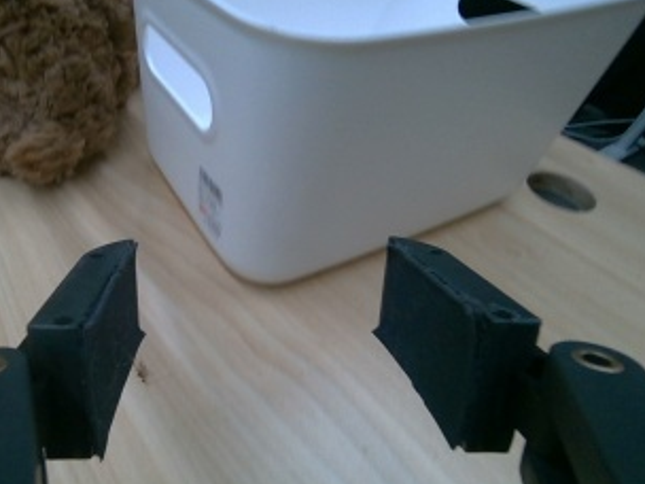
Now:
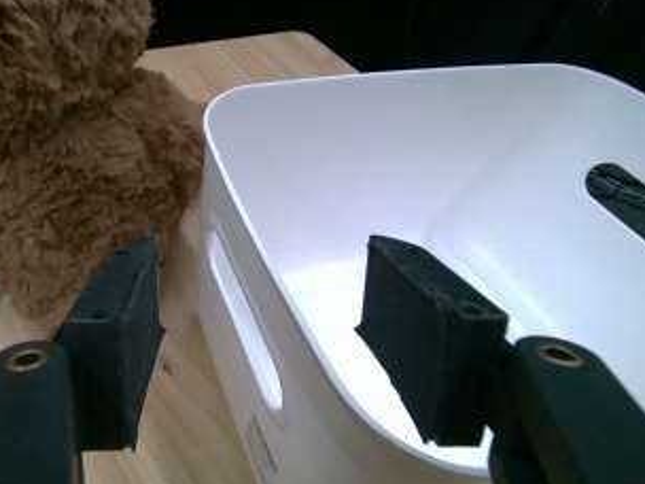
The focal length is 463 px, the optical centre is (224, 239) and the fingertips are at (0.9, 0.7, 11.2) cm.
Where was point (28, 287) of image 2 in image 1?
out of view
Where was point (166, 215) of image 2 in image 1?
[109, 64]
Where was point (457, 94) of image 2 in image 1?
out of view
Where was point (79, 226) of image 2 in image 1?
[31, 54]
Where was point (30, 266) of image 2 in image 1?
out of view
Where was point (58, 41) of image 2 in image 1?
out of view
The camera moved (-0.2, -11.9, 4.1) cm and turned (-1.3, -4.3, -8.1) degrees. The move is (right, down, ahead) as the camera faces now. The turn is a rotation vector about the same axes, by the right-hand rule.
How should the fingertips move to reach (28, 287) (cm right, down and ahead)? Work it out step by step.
Match in image 1: out of view, so can't triangulate
Estimated depth: about 24.9 cm
Right of the camera = (x - centre x) * depth / focal length = (28 - 224) * 24.9 / 463 = -10.5 cm
Down from the camera = (y - centre y) * depth / focal length = (287 - 239) * 24.9 / 463 = 2.6 cm
Offset = (right, down, depth) - fingertips = (-10.5, 2.6, 24.9) - (0.9, 0.7, 11.2) = (-11.4, 1.9, 13.7) cm
If I closed now, would that point be between the fingertips? no
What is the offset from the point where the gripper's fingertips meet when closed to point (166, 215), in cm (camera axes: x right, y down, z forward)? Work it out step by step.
Match in image 1: (109, 64)
Lens distortion: small
Corrected for the turn = (109, 64) rotated by (1.3, 4.3, 8.1) degrees = (171, 42)
Shift in y = 42 - 215 = -173 px
Pixels from centre = 42 - 239 = -197 px
Depth = (focal length * move down - pixels from centre * move ahead) / shift = (463 * (-11.9) - (-197) * 4.1) / (-173) = (-5509.7 - (-807.7)) / (-173) = -4702 / (-173) = 27.2 cm
Right of the camera = (x - centre x) * depth / focal length = (166 - 224) * 27.2 / 463 = -3.4 cm
Down from the camera = (y - centre y) * depth / focal length = (215 - 239) * 27.2 / 463 = -1.4 cm
Offset = (right, down, depth) - fingertips = (-3.4, -1.4, 27.2) - (0.9, 0.7, 11.2) = (-4.3, -2.1, 16.0) cm
If I closed now, would that point be between the fingertips? no
